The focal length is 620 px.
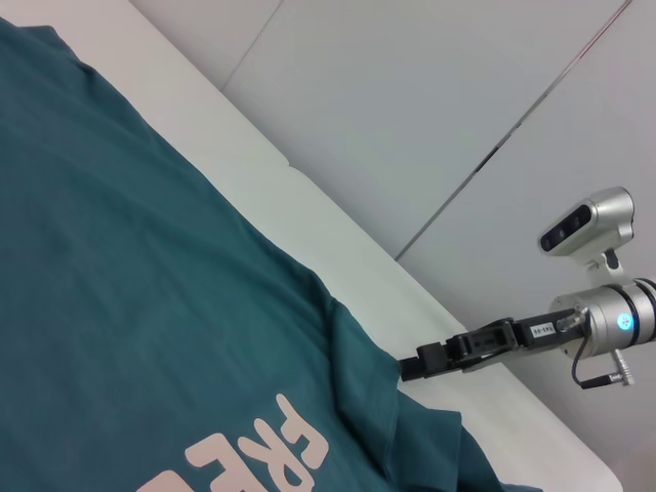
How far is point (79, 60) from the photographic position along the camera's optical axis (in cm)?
59.8

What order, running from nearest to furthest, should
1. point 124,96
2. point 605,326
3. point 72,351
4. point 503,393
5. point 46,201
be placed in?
point 72,351, point 46,201, point 605,326, point 124,96, point 503,393

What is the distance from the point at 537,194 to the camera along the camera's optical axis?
0.83 meters

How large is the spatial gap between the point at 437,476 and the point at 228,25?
770 mm

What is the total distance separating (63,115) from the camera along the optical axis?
51.3 centimetres

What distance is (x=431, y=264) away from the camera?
896 mm

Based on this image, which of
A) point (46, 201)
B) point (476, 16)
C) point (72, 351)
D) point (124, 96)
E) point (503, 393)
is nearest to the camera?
point (72, 351)

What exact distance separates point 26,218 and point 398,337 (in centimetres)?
38.2

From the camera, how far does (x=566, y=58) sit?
2.629 feet

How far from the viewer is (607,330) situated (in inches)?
20.40

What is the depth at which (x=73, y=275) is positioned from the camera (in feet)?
1.19

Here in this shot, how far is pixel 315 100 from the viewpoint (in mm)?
933

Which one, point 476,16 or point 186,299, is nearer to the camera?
point 186,299

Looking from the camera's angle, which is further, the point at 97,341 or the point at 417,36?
the point at 417,36

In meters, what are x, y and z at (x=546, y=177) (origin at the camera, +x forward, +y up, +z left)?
(0.828, 0.097, -0.297)

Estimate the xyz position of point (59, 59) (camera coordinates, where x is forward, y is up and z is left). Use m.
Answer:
(0.567, 0.172, 0.235)

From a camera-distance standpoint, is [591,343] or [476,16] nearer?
[591,343]

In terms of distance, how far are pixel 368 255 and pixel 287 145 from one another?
0.855 feet

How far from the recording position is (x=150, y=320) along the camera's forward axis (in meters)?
0.38

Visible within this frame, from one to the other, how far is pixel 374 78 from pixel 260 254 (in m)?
0.45

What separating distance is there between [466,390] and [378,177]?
36.6 centimetres

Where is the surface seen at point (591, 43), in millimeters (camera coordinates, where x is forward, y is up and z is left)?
(788, 260, -338)

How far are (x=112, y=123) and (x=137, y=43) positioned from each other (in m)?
0.35
